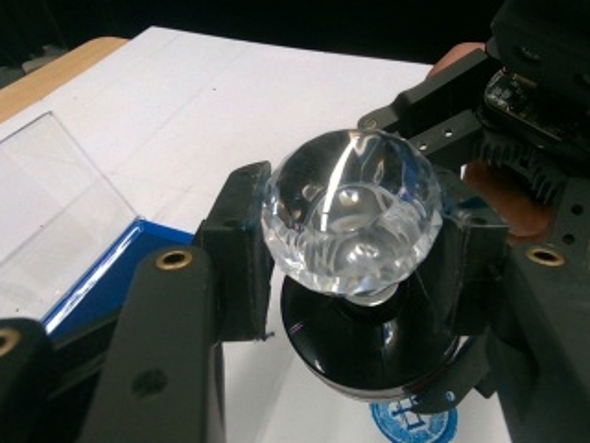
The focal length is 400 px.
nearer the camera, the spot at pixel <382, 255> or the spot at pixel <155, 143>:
spot at pixel <382, 255>
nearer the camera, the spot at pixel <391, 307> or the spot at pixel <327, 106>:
spot at pixel <391, 307>
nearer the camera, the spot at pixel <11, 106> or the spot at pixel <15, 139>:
spot at pixel <15, 139>
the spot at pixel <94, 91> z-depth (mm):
444
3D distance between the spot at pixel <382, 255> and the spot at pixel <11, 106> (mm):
519
